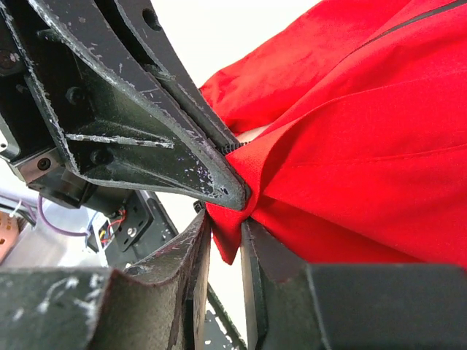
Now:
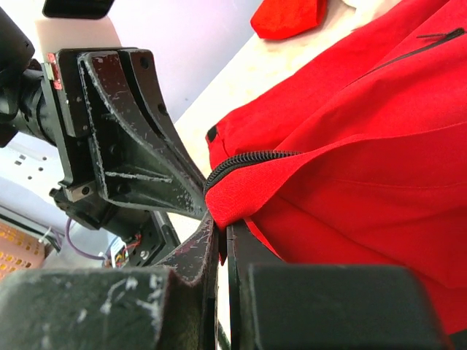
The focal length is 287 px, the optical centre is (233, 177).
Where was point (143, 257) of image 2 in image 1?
[130, 234]
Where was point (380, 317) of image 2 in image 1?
on the gripper
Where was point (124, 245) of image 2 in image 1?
[107, 220]
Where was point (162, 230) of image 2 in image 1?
[148, 204]
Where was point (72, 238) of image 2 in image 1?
[46, 212]
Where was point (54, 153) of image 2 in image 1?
hidden
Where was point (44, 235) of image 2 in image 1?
[15, 209]
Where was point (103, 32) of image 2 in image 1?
out of view
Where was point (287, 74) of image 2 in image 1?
[275, 27]
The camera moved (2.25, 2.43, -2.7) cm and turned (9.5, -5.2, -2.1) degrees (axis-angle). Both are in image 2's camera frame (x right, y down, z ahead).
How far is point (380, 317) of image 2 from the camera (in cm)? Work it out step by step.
Match in image 1: it moves with the camera, so can't triangulate
Estimated depth: about 3.4 cm
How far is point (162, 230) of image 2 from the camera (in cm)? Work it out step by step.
Match in image 1: (148, 204)
Lens distortion: small
With the camera's turn undone = (148, 204) rotated by (-9.5, 5.2, 2.1) degrees = (172, 249)
Disparity in y = 249 - 230 = 19 px
Pixels from centre = 249 - 177 = 72 px
Depth = (focal length * move down - pixels from centre * move ahead) / disparity = (287 * 2.43 - 72 * (-2.7)) / 19 = (697.41 - (-194.4)) / 19 = 891.81 / 19 = 46.9 cm
